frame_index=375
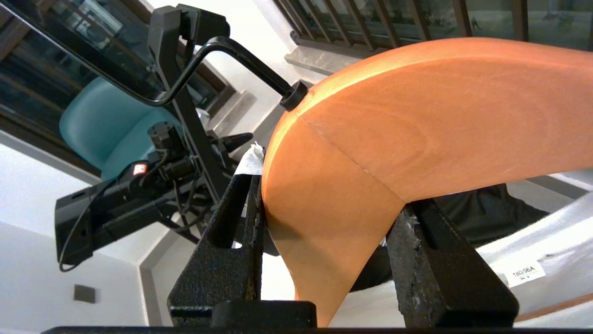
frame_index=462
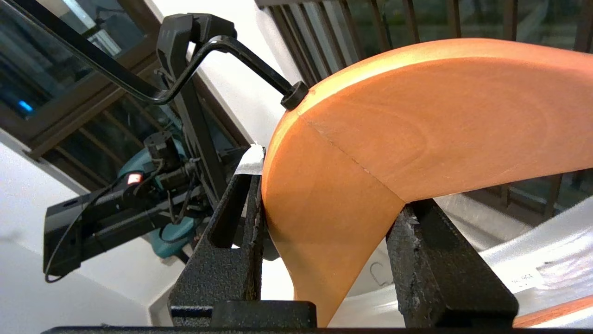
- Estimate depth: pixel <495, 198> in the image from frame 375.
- 0.59 m
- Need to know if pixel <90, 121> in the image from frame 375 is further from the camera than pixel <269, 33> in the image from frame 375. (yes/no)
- no
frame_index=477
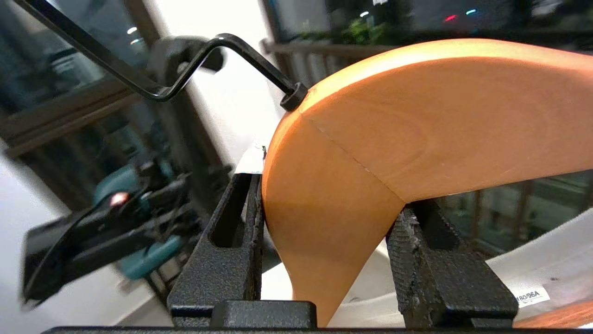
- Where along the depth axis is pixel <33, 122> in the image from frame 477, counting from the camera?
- 1.23 m
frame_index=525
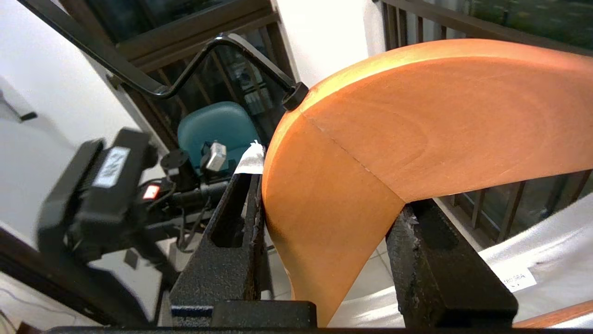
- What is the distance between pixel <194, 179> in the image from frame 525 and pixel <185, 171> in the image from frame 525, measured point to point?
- 0.03 m
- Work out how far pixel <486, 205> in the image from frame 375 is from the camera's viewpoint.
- 0.60 m
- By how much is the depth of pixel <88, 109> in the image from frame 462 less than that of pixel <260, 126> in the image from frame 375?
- 0.49 m
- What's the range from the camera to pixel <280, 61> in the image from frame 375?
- 1.54 m
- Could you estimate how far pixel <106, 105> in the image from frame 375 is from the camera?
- 1.24 m
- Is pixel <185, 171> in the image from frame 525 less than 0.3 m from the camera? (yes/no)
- no
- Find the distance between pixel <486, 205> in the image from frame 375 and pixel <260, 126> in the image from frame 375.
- 1.36 m
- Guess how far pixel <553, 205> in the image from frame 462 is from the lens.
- 0.86 m
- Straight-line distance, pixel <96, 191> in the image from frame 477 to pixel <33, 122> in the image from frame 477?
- 0.38 m
